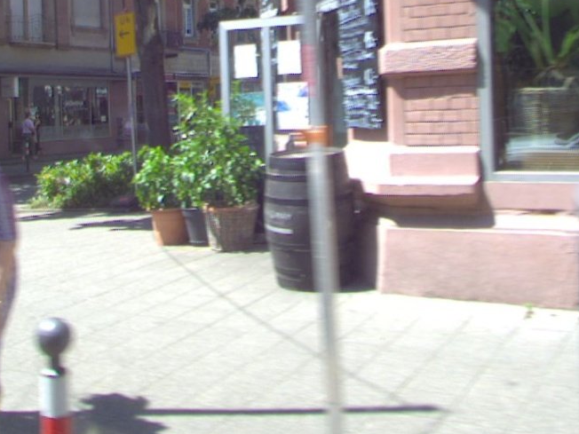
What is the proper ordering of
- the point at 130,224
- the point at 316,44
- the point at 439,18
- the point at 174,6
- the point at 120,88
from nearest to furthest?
the point at 439,18 < the point at 316,44 < the point at 130,224 < the point at 120,88 < the point at 174,6

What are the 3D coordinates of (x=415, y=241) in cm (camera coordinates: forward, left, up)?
(610, -85, -16)

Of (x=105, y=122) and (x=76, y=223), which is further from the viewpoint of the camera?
(x=105, y=122)

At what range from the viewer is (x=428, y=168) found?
6.08 m

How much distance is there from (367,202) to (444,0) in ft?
4.81

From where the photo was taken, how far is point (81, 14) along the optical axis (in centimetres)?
3579

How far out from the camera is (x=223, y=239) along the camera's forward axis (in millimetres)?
8140

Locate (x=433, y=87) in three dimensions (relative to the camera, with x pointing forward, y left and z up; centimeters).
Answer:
(603, -98, 86)

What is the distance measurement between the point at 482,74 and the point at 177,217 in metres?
3.40

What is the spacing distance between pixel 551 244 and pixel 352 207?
1.55 meters

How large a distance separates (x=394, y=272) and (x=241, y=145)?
272 centimetres

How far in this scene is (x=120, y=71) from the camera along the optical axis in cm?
3790

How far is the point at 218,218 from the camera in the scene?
26.5 ft

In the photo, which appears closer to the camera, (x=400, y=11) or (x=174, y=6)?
(x=400, y=11)

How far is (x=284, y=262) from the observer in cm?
638

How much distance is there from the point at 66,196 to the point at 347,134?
8926 millimetres

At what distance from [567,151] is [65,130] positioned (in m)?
31.5

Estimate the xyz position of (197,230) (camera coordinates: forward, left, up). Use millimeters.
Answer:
(8185, 874, -118)

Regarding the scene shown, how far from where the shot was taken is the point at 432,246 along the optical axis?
6059mm

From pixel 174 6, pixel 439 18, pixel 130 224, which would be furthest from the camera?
pixel 174 6

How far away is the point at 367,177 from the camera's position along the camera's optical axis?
6.34 meters

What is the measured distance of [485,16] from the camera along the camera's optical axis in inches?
232

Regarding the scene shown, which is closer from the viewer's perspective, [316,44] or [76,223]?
[316,44]
